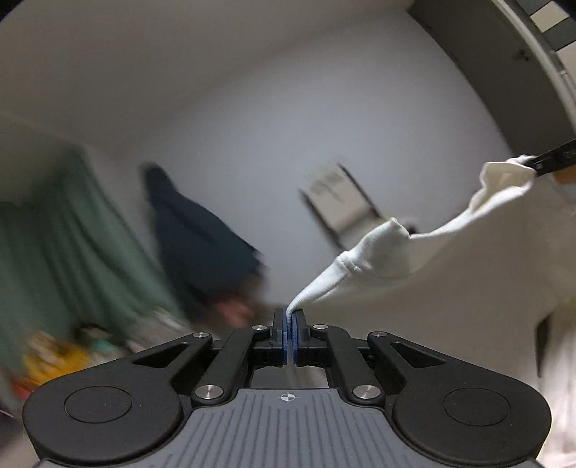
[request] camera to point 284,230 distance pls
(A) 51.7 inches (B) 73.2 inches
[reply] (B)
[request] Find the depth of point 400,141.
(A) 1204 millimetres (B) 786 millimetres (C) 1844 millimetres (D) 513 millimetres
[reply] (C)
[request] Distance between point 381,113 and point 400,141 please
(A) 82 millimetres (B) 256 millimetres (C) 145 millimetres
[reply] (B)
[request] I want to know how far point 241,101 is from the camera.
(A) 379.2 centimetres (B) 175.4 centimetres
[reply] (B)
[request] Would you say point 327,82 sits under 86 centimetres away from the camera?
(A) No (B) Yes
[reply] (A)
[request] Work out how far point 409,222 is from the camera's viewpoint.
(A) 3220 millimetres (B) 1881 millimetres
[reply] (B)
